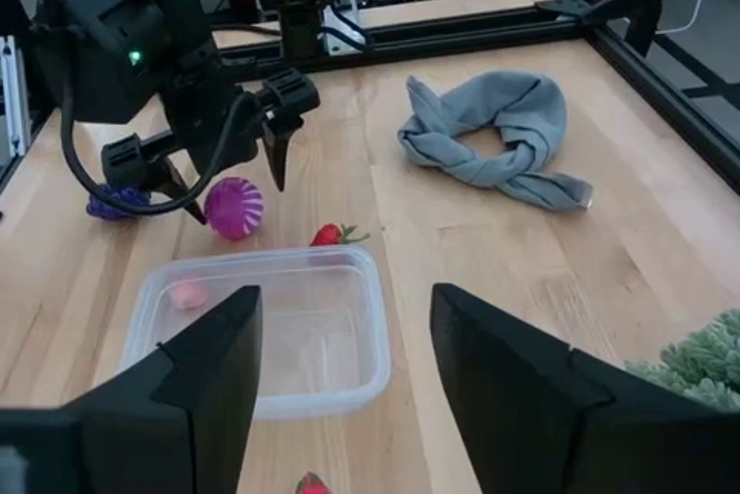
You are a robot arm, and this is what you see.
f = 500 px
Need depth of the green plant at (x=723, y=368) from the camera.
Close to 21.0 cm.
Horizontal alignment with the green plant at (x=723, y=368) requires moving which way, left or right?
That's right.
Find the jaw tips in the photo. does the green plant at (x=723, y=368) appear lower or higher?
The green plant at (x=723, y=368) is lower in the photo.
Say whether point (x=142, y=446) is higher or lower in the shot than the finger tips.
In the shot, point (x=142, y=446) appears lower than the finger tips.
